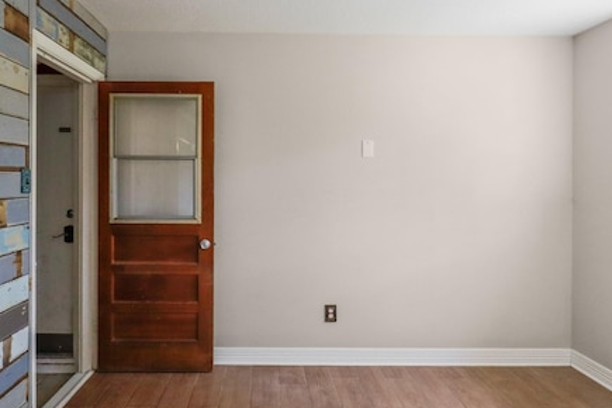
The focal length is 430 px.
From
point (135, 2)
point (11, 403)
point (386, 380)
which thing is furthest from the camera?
point (386, 380)

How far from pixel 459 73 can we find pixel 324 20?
109 centimetres

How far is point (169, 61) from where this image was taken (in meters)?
3.03

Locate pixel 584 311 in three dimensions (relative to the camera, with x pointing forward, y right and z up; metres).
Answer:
(3.29, 1.95, -0.77)

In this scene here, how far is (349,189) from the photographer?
10.5 ft

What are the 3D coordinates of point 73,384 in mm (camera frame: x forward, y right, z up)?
(2613, -1498, -1167)

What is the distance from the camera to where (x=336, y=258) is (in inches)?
126

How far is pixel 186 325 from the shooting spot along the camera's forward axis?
9.58 ft

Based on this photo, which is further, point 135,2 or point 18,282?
point 135,2

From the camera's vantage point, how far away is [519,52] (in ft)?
10.9

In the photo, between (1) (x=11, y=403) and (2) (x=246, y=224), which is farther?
(2) (x=246, y=224)

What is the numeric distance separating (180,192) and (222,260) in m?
0.59

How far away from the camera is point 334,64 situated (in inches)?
124

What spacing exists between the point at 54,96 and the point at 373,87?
7.83 feet

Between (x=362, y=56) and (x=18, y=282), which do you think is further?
(x=362, y=56)

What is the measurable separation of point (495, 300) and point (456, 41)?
1.91m

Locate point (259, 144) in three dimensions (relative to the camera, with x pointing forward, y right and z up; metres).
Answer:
(3.10, -0.35, 0.43)

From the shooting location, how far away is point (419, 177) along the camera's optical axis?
325cm

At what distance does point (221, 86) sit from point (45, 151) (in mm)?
1427

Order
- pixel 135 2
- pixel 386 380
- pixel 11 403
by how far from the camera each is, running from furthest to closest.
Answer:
pixel 386 380
pixel 135 2
pixel 11 403

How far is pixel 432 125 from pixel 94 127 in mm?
2409

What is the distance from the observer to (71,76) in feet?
8.58

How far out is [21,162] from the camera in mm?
1887
